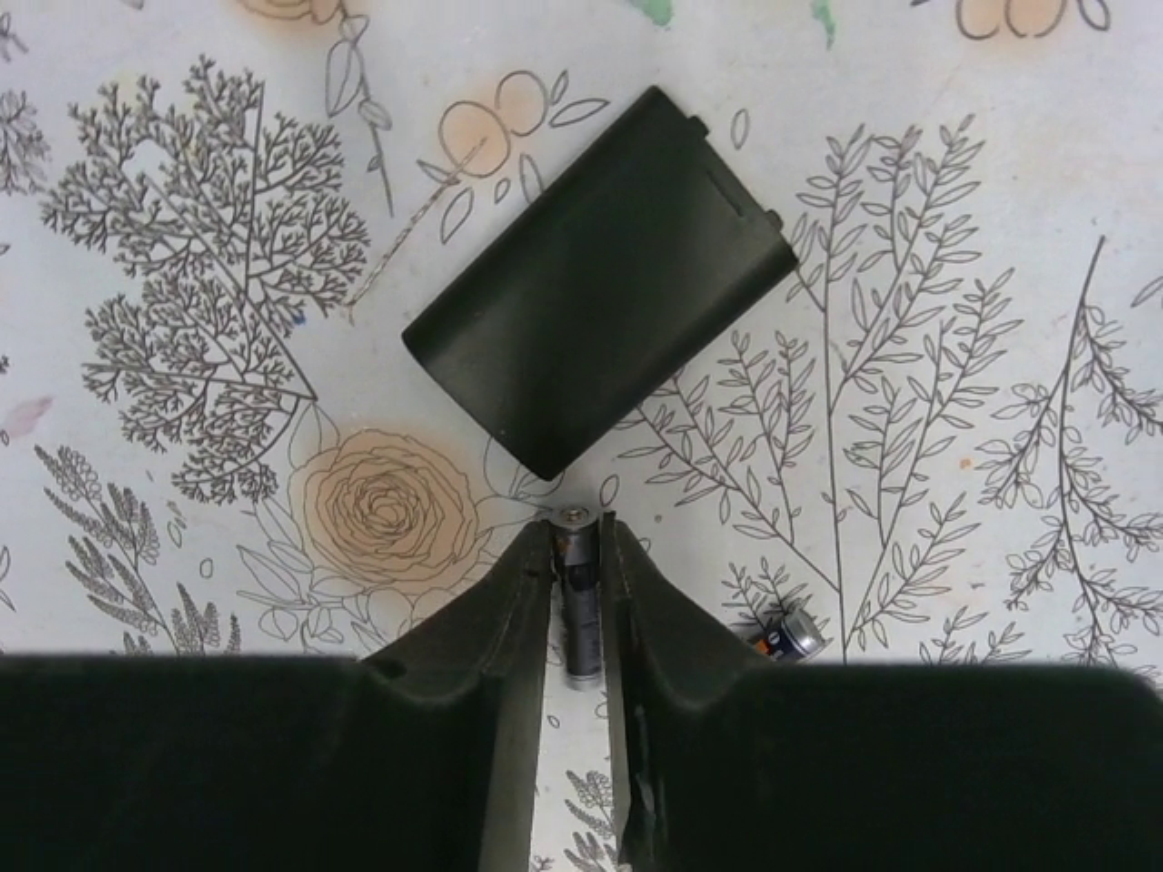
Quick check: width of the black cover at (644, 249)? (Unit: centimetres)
about 3.8 cm
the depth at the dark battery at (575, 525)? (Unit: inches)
about 5.7 in
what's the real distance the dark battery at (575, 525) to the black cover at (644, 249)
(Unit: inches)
about 2.2 in
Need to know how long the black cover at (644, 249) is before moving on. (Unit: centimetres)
about 6.1 cm
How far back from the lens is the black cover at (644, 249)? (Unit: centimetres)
about 12.2 cm
